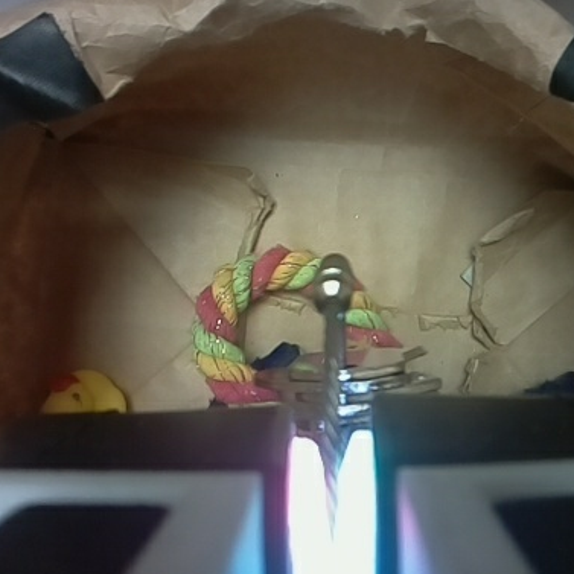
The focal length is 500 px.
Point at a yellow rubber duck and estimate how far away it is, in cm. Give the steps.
Location: (86, 392)
Opposite edges: (50, 392), (119, 390)
Size in the image = √((119 − 50)² + (392 − 390)²) = 69 px
Physical size ≈ 2.6 cm
Depth = focal length × physical size / size in the image = 500 × 2.6 / 69 = 18.8 cm
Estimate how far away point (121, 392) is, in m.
0.20
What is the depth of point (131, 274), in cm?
21.3
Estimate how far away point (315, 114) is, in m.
0.21
